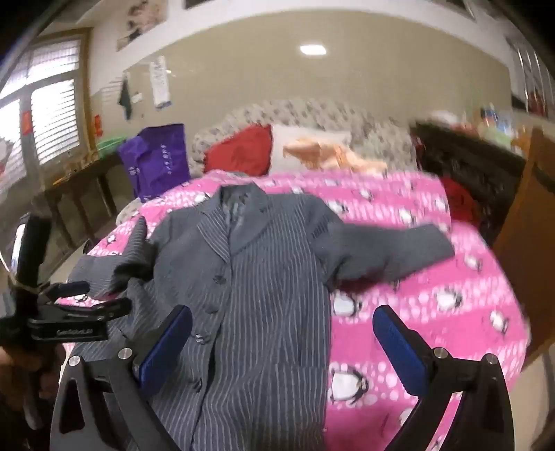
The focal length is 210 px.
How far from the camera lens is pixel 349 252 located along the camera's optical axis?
0.337 meters

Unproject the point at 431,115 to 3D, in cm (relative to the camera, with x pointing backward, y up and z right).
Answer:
(-96.3, 86.3, 102.1)

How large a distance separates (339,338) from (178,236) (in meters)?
0.409

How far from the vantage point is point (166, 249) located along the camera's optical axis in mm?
428

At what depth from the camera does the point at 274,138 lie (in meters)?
1.003

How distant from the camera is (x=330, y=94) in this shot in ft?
3.469

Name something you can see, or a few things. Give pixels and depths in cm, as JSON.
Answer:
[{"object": "bedspread", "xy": [434, 305], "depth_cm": 27.5}, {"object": "jacket", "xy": [264, 284], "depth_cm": 34.9}]

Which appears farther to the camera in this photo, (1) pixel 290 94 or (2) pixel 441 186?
(1) pixel 290 94

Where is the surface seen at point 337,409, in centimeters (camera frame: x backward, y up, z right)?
(-19.6, -20.2, 7.0)

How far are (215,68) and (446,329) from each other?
1769 millimetres

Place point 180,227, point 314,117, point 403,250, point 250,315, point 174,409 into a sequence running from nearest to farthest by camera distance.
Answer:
1. point 174,409
2. point 250,315
3. point 403,250
4. point 180,227
5. point 314,117

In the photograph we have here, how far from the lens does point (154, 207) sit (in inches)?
23.57

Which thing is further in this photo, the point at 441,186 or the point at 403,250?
the point at 441,186

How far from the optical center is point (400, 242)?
1.267 feet

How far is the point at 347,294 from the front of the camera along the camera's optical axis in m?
0.346

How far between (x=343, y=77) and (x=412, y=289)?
4.230ft

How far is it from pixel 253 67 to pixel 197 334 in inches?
58.61

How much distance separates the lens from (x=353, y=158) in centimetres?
83.0
